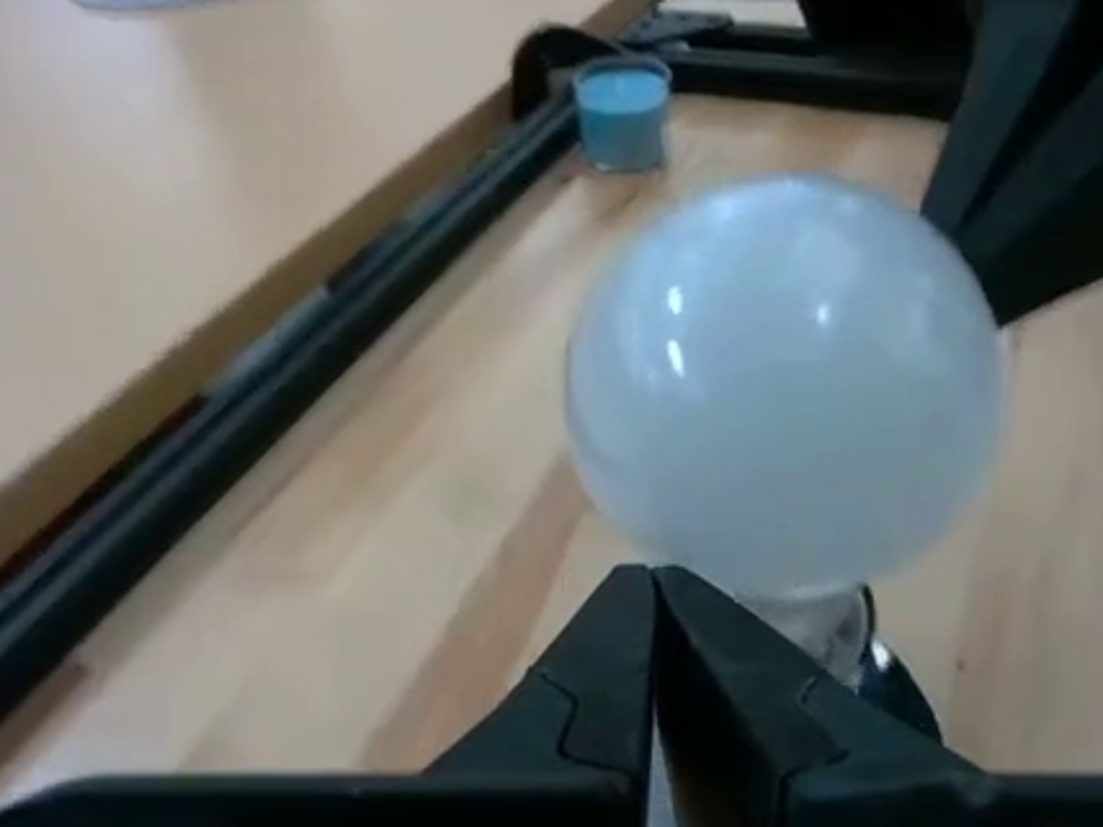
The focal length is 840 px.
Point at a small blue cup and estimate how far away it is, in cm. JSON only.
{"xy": [622, 109], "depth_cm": 42.7}
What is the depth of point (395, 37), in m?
0.615
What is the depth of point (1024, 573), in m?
0.247
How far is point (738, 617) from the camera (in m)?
0.087
